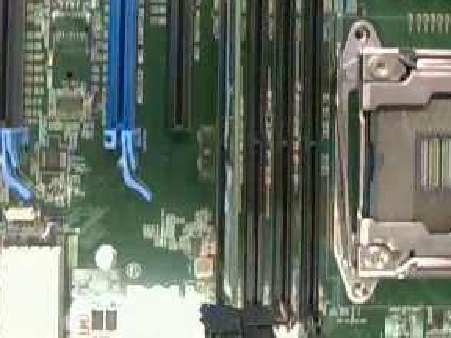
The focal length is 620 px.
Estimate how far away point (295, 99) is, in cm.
22.6
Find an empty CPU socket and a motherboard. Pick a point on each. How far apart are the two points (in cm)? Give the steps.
Empty CPU socket: pixel (437, 169), depth ~ 22.7 cm
Motherboard: pixel (102, 233), depth ~ 22.4 cm
Gap across the image ~ 12.5 cm
Depth gap = 22.7 - 22.4 = 0.3 cm
Total distance = sqrt(gap across the image**2 + depth gap**2) = sqrt(12.5**2 + 0.3**2) = 12.5 cm
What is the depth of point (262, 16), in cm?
22.6
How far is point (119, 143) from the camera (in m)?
0.216
